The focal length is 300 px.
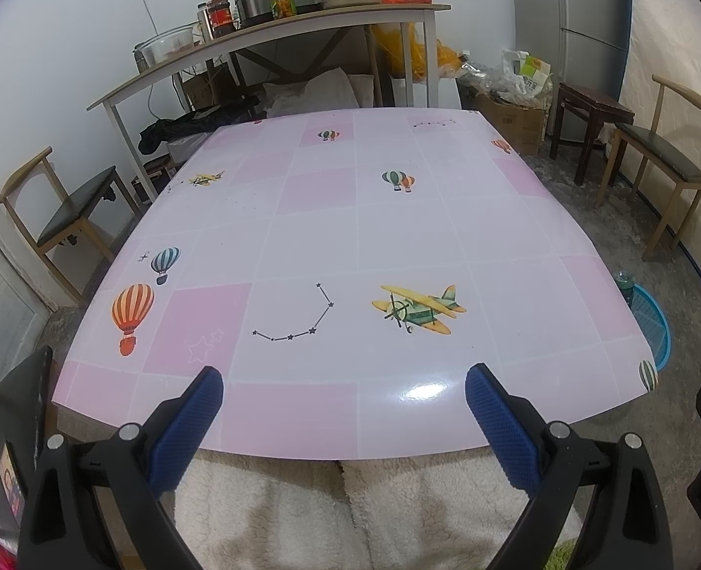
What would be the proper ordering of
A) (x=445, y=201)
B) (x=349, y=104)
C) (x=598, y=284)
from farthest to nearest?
(x=349, y=104), (x=445, y=201), (x=598, y=284)

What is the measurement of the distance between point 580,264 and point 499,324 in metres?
0.126

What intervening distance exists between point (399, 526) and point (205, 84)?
1831 millimetres

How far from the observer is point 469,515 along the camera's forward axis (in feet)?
0.460

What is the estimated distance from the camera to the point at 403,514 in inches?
6.15

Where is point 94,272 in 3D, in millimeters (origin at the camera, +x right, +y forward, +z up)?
(-1241, 1080, 62)

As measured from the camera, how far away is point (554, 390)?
0.532 ft

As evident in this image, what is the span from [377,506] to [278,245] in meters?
0.251

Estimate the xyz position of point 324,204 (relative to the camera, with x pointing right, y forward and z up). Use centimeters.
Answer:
(-2.9, 33.7, 9.2)

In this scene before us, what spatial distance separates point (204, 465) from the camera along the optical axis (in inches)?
6.87

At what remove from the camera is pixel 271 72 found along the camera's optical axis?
1.434 metres

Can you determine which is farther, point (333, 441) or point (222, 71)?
point (222, 71)

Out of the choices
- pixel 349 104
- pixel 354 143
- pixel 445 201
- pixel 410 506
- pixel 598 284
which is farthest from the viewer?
pixel 349 104

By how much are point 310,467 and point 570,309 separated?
0.791 ft

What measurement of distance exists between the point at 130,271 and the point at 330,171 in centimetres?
29.7

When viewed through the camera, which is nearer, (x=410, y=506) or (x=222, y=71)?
(x=410, y=506)

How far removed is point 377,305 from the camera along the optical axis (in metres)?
0.234

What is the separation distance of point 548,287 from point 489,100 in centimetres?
143.7

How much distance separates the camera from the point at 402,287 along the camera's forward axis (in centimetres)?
24.2

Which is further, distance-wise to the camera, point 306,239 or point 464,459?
point 306,239

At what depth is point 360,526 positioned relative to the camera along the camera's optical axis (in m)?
0.170

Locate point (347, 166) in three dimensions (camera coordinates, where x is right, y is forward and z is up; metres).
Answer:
(-0.004, 0.394, 0.163)

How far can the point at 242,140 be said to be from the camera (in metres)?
0.548
